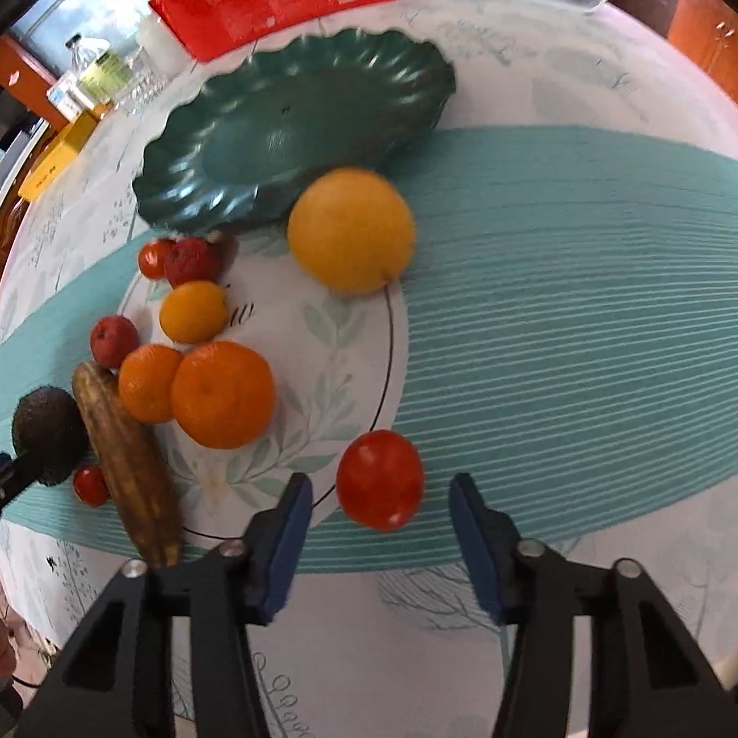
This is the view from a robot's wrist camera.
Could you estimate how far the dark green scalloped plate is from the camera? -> 0.180 meters
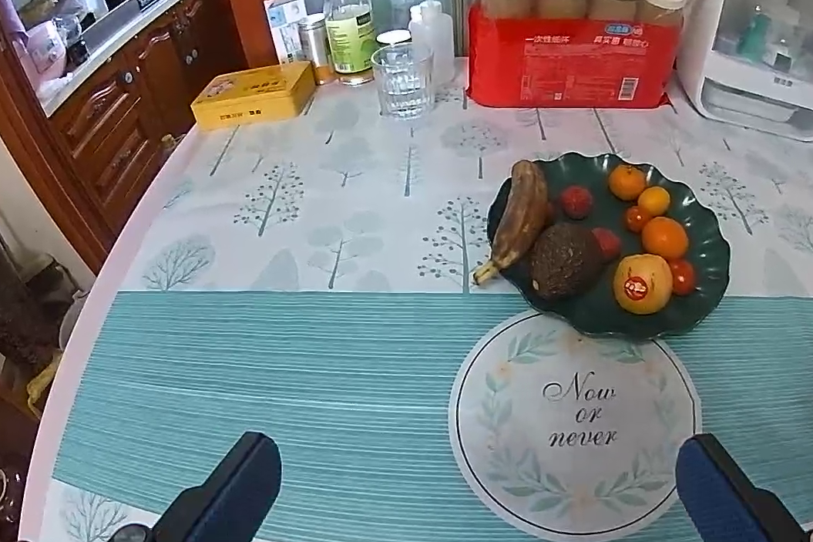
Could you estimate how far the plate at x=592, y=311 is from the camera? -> 0.399 meters
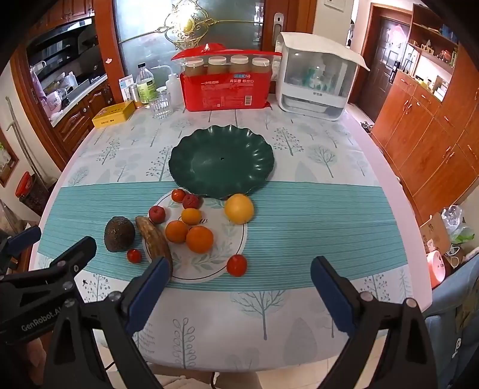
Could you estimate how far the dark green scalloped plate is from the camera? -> 0.417 meters
